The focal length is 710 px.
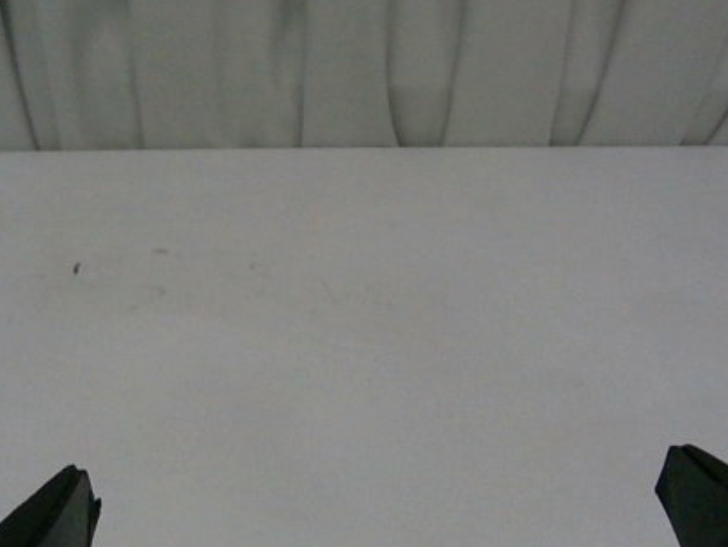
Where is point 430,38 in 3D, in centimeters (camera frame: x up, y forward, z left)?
(20.8, 64.7, -5.7)

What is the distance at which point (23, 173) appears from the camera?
655mm

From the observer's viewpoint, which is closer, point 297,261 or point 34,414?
point 34,414

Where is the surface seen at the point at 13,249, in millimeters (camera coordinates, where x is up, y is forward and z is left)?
(20, 539, 280)

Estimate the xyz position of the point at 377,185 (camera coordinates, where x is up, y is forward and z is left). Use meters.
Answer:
(0.081, 0.664, -0.011)

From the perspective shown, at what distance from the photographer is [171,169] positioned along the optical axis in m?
0.67

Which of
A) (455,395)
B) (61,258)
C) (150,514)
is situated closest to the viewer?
(150,514)

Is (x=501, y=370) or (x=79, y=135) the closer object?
(x=501, y=370)

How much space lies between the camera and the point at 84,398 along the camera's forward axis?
396mm

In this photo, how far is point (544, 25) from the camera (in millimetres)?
641

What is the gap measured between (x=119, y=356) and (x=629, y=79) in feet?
1.71

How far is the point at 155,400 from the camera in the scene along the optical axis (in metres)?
0.40

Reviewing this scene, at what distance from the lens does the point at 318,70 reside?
2.102 feet

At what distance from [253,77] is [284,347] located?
0.990 ft

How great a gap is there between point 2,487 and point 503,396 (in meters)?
0.28

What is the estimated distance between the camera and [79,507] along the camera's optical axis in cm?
9.1

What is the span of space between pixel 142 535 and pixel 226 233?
303mm

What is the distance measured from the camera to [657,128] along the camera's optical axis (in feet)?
2.34

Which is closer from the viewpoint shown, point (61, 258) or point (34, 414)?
point (34, 414)

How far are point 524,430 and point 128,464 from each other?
0.21 metres

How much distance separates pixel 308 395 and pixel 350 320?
0.275 ft

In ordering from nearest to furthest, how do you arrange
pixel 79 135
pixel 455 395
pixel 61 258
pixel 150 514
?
1. pixel 150 514
2. pixel 455 395
3. pixel 61 258
4. pixel 79 135

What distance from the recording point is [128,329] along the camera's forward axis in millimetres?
460
